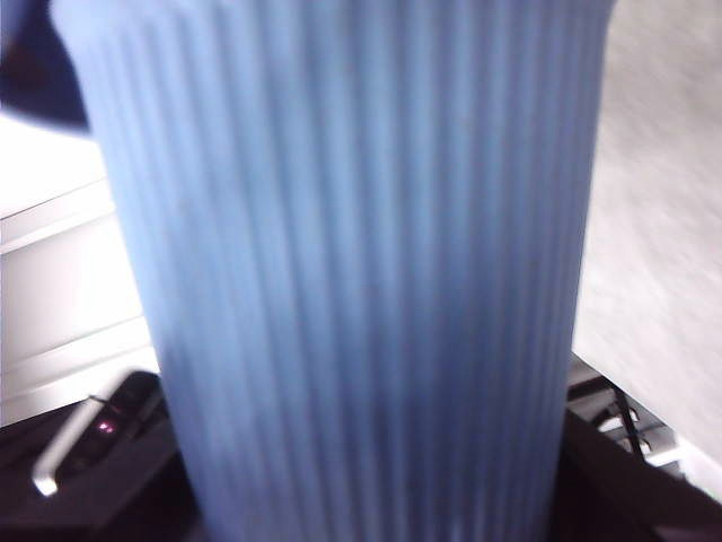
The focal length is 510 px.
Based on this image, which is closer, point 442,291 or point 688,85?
point 442,291

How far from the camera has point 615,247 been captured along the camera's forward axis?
0.387 meters

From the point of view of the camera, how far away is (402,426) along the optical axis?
6.3cm

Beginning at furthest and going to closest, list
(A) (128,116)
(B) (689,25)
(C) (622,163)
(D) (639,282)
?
(D) (639,282) → (C) (622,163) → (B) (689,25) → (A) (128,116)

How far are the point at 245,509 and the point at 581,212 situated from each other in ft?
0.200

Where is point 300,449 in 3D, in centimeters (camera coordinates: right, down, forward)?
(-0.9, 2.3, 6.4)

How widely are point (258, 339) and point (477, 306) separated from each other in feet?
0.086

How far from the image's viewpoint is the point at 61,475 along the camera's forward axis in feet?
0.789

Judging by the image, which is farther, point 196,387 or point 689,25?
point 689,25

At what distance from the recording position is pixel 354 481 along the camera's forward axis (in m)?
0.065

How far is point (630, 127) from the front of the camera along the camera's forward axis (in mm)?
301

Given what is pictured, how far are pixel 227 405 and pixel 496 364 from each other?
0.035 m

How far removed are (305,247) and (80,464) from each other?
0.249 m

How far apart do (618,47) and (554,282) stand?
272mm

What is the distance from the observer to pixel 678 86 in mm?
242

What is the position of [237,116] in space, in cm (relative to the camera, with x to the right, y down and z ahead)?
(-1.4, -1.6, 5.2)

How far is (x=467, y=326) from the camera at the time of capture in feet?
0.200

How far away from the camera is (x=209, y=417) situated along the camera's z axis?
6.8 cm

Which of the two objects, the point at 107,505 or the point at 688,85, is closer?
the point at 107,505

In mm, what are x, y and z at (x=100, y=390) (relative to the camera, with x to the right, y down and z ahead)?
(-141, 63, 268)

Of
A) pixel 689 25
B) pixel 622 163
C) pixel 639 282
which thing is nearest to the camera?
pixel 689 25

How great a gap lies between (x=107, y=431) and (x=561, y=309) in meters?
0.254

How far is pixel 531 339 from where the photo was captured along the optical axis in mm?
66
